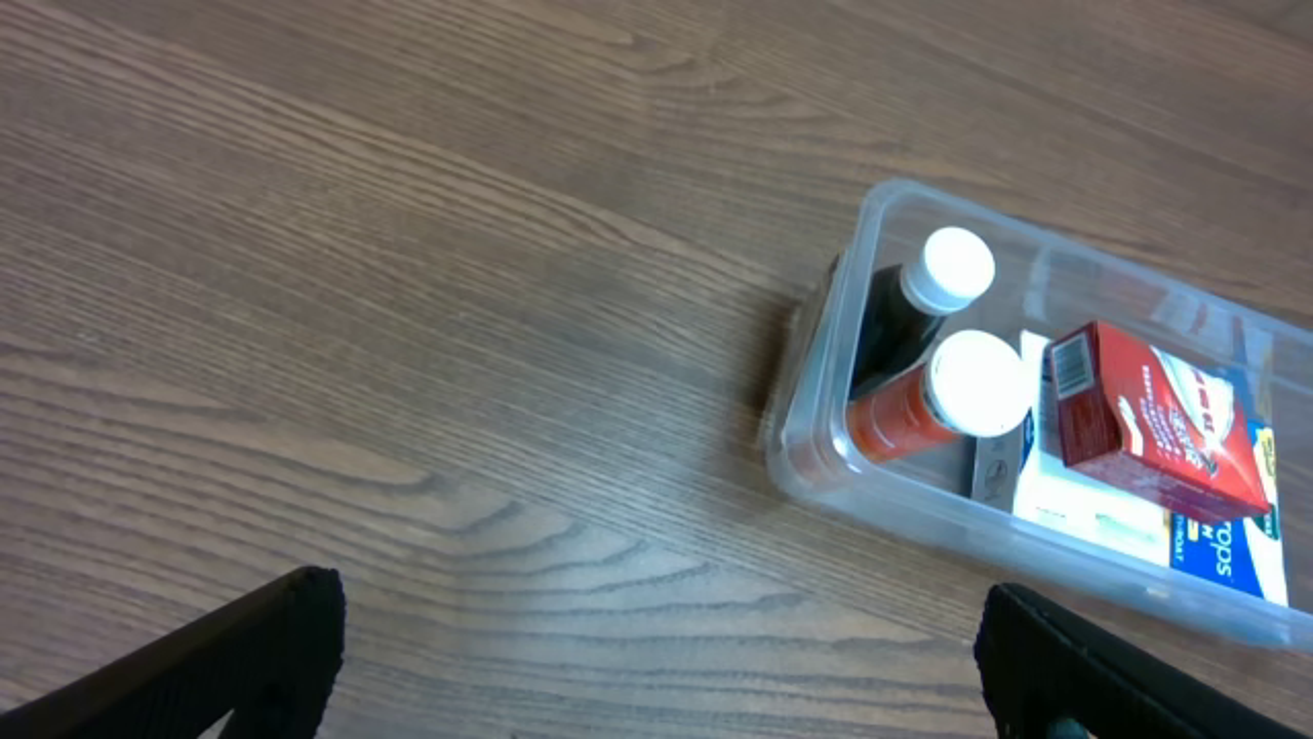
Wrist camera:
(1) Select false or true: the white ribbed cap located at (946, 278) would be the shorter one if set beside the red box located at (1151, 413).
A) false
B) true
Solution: B)
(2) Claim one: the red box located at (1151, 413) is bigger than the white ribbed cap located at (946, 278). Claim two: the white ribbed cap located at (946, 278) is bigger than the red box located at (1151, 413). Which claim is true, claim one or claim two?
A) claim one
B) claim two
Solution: A)
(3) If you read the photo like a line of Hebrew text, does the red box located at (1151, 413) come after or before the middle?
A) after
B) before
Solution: B)
